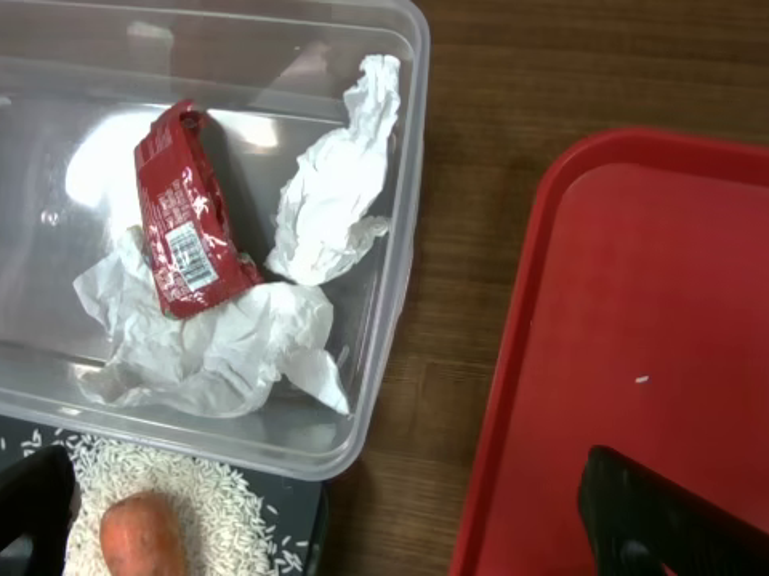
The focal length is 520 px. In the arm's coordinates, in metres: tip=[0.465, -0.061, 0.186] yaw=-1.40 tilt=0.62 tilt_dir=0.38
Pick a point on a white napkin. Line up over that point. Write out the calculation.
White napkin: at (322, 232)
Spot straight below the gripper: (365, 423)
Error right in the picture ≈ -0.025 m
Error up in the picture ≈ 0.084 m
Picture right, in the arm's axes = (cos(yaw), sin(yaw)) = (cos(-1.40), sin(-1.40)) = (0.170, -0.985)
Picture up, in the arm's axes = (-sin(yaw), cos(yaw)) = (0.985, 0.170)
Move = error right × picture right + error up × picture up = -0.025 × (0.170, -0.985) + 0.084 × (0.985, 0.170) = (0.078, 0.039) m
Goal = tip + move = (0.465, -0.061) + (0.078, 0.039) = (0.543, -0.022) m
Distance to move = √(0.078² + 0.039²) = 0.087 m
Already lined up (within 0.02 m)? 0.087 ≥ 0.02, so no
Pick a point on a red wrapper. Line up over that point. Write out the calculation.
Red wrapper: at (201, 269)
Spot straight below the gripper: (365, 423)
Error right in the picture ≈ -0.088 m
Error up in the picture ≈ 0.068 m
Picture right, in the arm's axes = (cos(yaw), sin(yaw)) = (cos(-1.40), sin(-1.40)) = (0.170, -0.985)
Picture up, in the arm's axes = (-sin(yaw), cos(yaw)) = (0.985, 0.170)
Move = error right × picture right + error up × picture up = -0.088 × (0.170, -0.985) + 0.068 × (0.985, 0.170) = (0.052, 0.098) m
Goal = tip + move = (0.465, -0.061) + (0.052, 0.098) = (0.517, 0.037) m
Distance to move = √(0.052² + 0.098²) = 0.111 m
Already lined up (within 0.02 m)? 0.111 ≥ 0.02, so no
